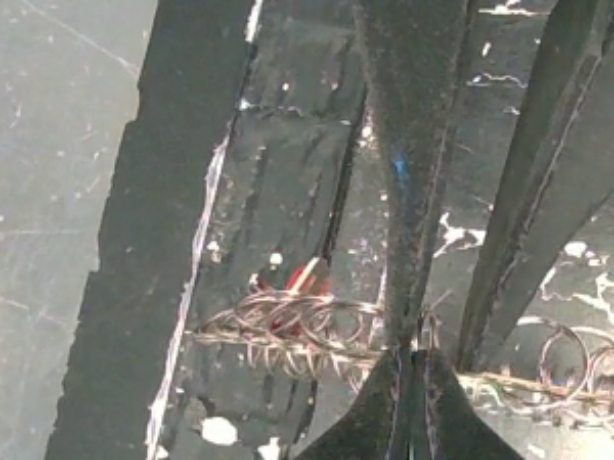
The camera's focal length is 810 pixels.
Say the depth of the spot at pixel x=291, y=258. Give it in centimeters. around 41.5 centimeters
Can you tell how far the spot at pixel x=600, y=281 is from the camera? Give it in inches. around 14.7 inches
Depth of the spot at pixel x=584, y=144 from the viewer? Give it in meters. around 0.112 meters
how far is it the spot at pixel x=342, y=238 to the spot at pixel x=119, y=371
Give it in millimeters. around 132 millimeters
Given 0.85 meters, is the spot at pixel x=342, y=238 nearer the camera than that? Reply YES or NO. YES
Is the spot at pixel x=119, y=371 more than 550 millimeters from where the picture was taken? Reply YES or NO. NO
